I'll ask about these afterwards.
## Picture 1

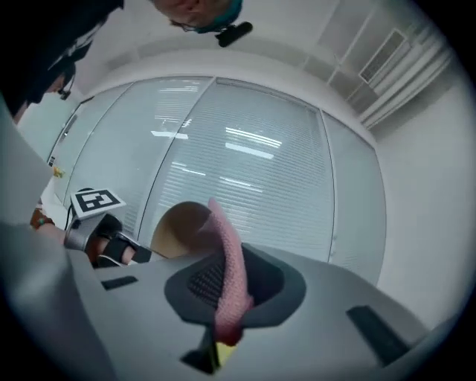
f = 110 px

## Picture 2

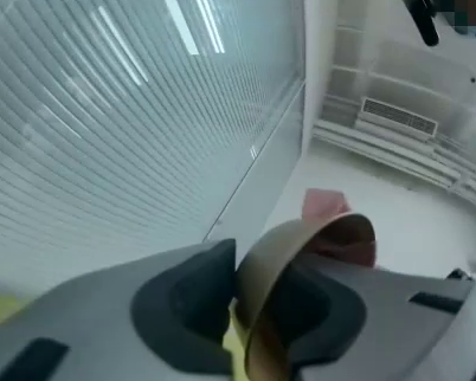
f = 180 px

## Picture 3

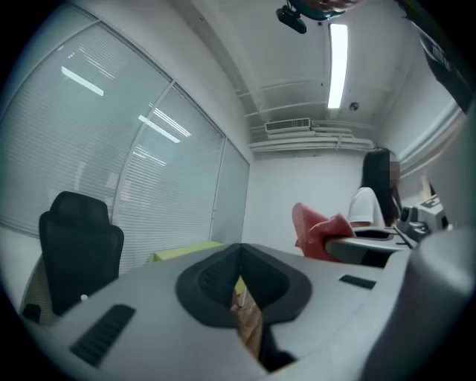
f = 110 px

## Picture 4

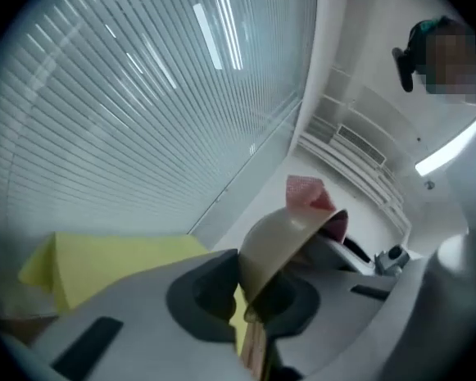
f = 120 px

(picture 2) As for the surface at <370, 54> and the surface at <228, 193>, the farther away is the surface at <370, 54>.
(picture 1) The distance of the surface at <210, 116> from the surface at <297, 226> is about 31.8 inches.
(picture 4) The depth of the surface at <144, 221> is 17.6 inches.
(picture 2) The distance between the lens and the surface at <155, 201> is 20.5 inches.
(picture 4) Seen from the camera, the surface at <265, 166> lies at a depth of 51.3 inches.
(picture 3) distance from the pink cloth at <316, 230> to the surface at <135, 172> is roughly 39.4 inches
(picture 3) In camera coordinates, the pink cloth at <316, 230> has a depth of 4.7 inches.
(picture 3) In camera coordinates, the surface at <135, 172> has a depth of 25.2 inches.
